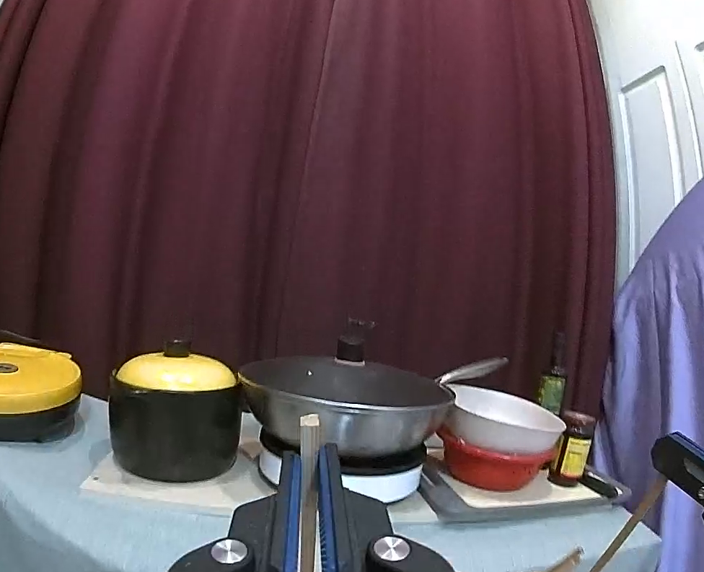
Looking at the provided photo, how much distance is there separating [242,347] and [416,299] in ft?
1.42

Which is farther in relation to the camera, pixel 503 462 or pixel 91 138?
pixel 91 138

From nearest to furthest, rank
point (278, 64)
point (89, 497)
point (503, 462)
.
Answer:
point (89, 497), point (503, 462), point (278, 64)

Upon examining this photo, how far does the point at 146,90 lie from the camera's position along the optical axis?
946mm

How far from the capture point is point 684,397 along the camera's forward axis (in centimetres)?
68.3

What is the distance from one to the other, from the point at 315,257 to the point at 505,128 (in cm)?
62.8

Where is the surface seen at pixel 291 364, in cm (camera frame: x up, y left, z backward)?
(-11.6, 9.0, -64.1)

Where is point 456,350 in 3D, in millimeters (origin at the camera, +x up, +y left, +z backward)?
(-154, -257, -1058)

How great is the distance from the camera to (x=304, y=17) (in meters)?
0.99

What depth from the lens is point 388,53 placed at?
3.246ft

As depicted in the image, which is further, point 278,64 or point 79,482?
point 278,64

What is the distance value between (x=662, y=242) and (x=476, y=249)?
0.48m

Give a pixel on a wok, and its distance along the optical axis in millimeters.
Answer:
(347, 402), 526 millimeters

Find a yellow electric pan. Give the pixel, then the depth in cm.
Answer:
[4, 387], 50.3 cm

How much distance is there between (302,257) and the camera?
0.99m

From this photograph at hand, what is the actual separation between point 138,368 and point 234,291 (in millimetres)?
428

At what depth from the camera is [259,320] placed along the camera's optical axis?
1.03m

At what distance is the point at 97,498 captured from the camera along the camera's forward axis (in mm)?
468

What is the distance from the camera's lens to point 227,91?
958 millimetres
